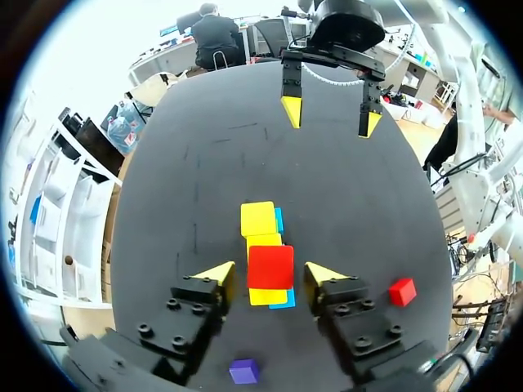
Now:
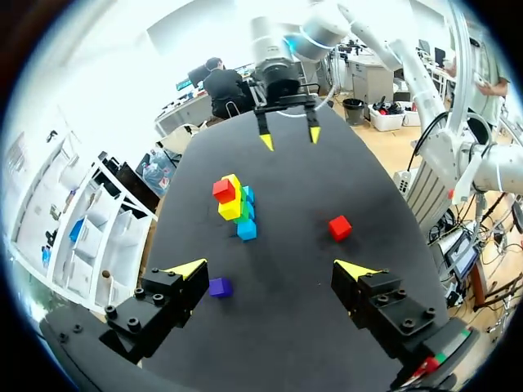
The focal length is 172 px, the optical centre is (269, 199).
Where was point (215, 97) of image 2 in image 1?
[202, 45]
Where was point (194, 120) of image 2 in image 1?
[172, 69]
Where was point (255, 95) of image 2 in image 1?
[247, 49]
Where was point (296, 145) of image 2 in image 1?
[339, 135]
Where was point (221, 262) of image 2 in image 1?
[236, 333]
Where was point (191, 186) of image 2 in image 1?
[162, 173]
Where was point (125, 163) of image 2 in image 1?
[88, 119]
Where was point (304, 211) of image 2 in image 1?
[362, 261]
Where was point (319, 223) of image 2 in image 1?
[378, 280]
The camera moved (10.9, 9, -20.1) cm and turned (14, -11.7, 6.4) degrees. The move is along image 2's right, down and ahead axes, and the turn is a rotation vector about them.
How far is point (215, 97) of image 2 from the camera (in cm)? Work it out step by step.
Match in image 1: (202, 45)
Lens distortion: too large to triangulate
Depth by eye ≈ 172.9 cm
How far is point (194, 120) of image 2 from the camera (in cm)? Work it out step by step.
Match in image 1: (172, 69)
Lens distortion: too large to triangulate
Depth by eye ≈ 296.5 cm
